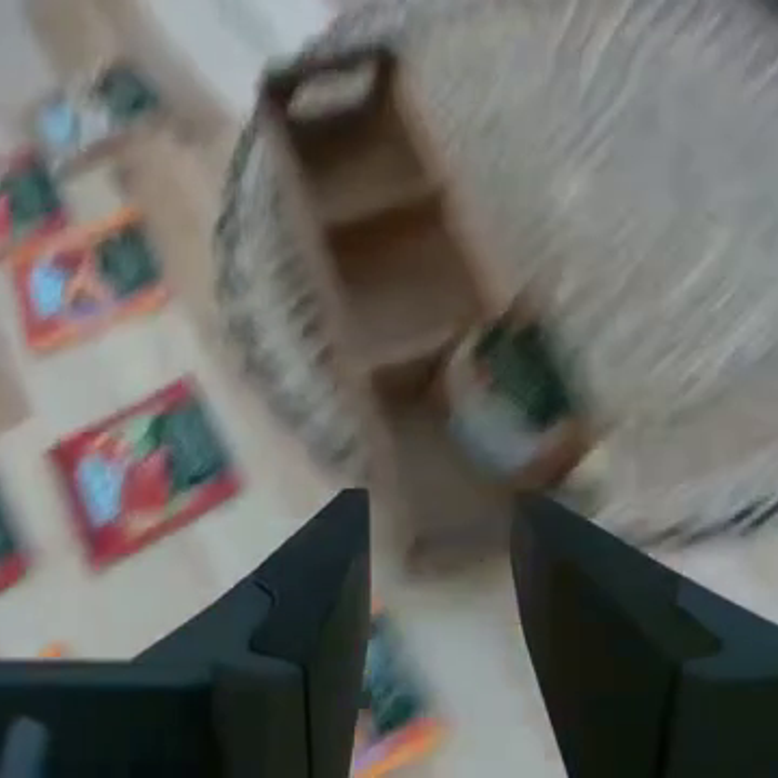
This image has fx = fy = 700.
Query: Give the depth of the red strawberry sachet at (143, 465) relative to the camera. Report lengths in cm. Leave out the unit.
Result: 32.8
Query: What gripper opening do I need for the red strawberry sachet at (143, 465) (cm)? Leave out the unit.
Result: 7.4
